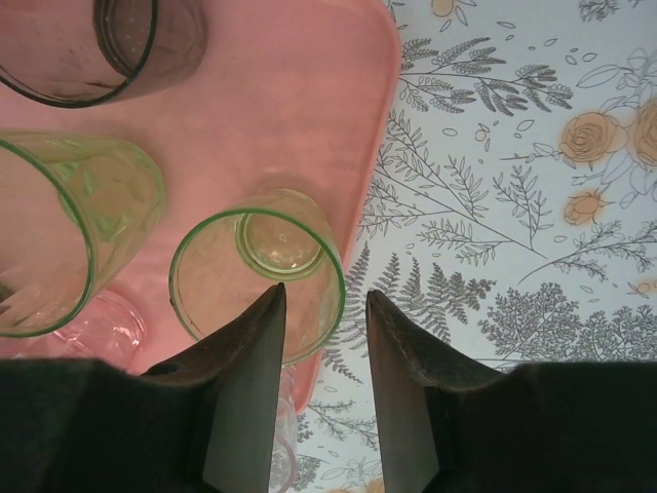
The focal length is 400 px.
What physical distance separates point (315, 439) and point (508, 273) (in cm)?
18.1

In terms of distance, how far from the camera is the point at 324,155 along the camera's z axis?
8.73 inches

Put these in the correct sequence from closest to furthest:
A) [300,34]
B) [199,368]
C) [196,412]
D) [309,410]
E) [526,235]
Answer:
1. [196,412]
2. [199,368]
3. [300,34]
4. [526,235]
5. [309,410]

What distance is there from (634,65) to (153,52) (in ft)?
0.738

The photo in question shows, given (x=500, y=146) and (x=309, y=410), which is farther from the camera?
(x=309, y=410)

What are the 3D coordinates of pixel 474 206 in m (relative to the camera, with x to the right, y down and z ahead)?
(0.083, -0.022, 0.231)

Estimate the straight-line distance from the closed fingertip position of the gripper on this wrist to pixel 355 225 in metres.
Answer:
0.082

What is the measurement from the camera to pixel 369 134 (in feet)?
0.708

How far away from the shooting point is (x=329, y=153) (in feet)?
0.726

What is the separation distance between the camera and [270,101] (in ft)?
0.702

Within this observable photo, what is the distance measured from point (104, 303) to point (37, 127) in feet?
0.365

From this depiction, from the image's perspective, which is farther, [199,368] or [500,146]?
[500,146]

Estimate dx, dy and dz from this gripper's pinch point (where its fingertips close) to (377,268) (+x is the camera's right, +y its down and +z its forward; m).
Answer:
(0.030, -0.005, 0.098)

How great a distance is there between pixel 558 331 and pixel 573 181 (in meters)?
0.097

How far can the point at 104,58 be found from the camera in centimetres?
20.7

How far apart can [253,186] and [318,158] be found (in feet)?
0.134

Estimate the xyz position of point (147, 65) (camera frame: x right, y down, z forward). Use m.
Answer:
(-0.063, -0.062, 0.138)

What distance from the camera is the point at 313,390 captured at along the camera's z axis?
281 mm

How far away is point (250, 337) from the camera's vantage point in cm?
9.5

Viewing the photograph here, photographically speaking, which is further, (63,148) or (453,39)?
(453,39)

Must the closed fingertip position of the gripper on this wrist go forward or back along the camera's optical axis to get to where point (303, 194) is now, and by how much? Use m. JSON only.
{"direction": "forward", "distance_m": 0.080}

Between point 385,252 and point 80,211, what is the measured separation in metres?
0.158

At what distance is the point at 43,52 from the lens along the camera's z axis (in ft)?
0.562

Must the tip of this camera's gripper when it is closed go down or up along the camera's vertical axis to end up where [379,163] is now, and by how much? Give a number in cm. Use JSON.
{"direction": "up", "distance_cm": 6.4}

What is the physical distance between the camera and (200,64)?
0.210 metres

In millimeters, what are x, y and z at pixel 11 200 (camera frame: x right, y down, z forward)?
(-193, -27, 242)

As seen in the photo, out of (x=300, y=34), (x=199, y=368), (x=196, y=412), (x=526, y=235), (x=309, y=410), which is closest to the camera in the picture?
(x=196, y=412)
